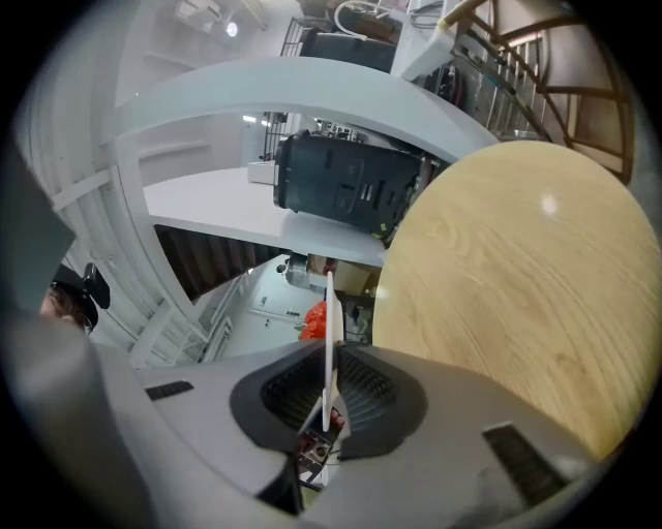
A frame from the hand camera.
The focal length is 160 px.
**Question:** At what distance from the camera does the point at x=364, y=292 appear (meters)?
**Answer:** ~1.21 m.

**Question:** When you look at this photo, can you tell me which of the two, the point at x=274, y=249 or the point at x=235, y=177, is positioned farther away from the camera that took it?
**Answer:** The point at x=274, y=249.

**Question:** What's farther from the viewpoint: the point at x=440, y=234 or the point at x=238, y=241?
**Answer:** The point at x=238, y=241.

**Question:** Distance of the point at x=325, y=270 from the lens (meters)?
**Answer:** ~1.73 m.

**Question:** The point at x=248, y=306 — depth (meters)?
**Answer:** ~3.45 m.

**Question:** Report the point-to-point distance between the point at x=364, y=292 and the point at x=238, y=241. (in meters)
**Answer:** ~2.04 m.

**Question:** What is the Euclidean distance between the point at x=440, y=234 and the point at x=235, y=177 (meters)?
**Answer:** ~2.86 m.

